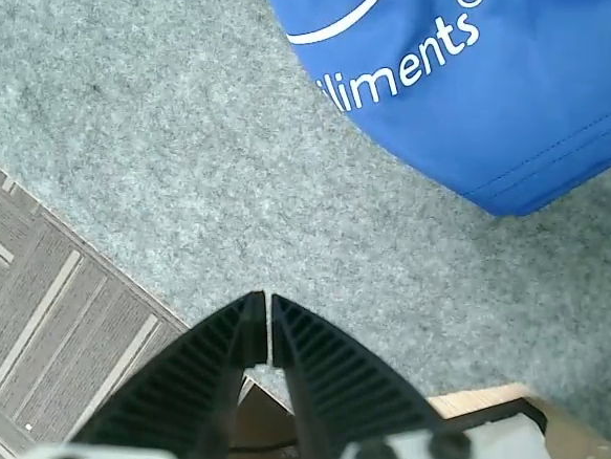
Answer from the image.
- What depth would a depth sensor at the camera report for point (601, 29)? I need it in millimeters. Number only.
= 202
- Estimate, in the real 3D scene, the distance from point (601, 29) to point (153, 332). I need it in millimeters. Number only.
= 1008
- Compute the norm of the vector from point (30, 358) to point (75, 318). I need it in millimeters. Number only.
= 162
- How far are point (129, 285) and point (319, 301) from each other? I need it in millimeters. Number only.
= 879
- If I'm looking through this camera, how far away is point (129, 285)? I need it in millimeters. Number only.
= 1033
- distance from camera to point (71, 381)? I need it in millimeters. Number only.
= 1090
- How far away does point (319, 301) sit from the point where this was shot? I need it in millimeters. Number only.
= 252
